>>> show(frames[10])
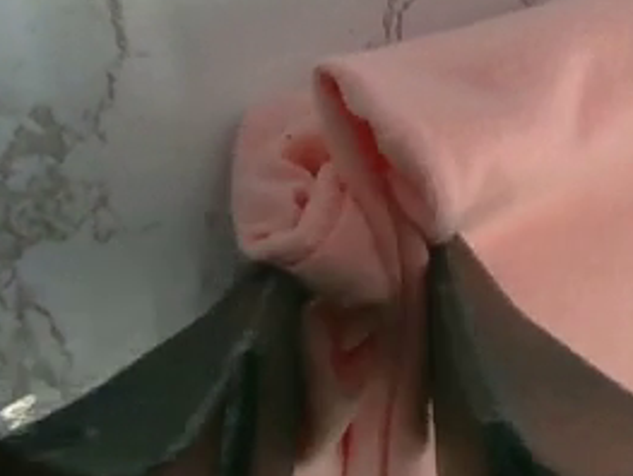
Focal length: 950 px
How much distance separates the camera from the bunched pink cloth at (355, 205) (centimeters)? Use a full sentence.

Relative to the camera, the bunched pink cloth at (355, 205) sits at a depth of 13.1 centimeters.

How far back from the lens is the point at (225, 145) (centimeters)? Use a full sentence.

From where the picture was taken, the point at (225, 145) is about 14.2 centimeters away.

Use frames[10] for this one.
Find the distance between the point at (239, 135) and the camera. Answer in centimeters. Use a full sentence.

From where the picture was taken, the point at (239, 135) is about 14.2 centimeters away.

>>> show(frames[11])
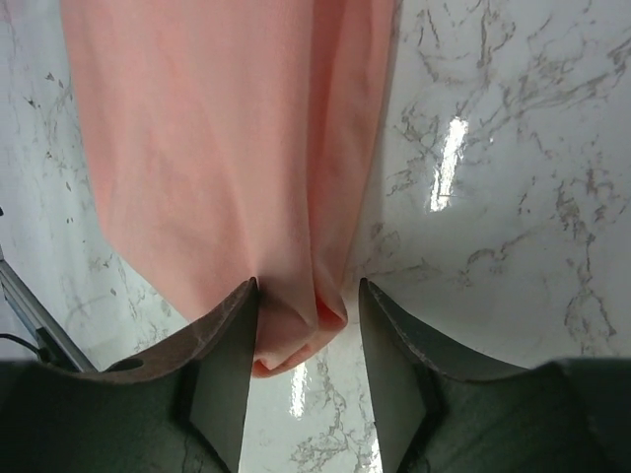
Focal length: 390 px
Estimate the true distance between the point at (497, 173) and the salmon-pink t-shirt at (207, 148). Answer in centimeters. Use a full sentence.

A string stretched from the point at (497, 173) to the salmon-pink t-shirt at (207, 148) would measure 11.8 centimeters.

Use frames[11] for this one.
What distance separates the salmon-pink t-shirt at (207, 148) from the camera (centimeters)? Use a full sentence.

The salmon-pink t-shirt at (207, 148) has a depth from the camera of 16.9 centimeters.

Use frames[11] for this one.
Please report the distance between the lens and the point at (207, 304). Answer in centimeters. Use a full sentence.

The point at (207, 304) lies at roughly 18.9 centimeters from the camera.

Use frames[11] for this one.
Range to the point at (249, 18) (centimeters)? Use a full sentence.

The point at (249, 18) is at a depth of 13.0 centimeters.

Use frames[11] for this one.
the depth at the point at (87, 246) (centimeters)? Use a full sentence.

The image puts the point at (87, 246) at a depth of 35.2 centimeters.

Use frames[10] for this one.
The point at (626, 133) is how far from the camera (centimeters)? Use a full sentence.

In camera coordinates, the point at (626, 133) has a depth of 16.0 centimeters.

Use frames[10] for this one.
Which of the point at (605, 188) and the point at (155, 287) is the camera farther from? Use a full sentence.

When the point at (605, 188) and the point at (155, 287) are compared by camera distance, the farther is the point at (605, 188).

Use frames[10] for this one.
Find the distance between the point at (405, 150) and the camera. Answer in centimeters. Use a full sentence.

Seen from the camera, the point at (405, 150) lies at a depth of 12.7 centimeters.

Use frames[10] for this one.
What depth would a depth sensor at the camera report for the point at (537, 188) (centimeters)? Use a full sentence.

The camera is separated from the point at (537, 188) by 14.9 centimeters.

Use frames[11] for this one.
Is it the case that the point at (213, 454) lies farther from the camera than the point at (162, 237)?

No.

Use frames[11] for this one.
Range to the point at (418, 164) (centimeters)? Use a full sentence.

The point at (418, 164) sits 12.6 centimeters from the camera.

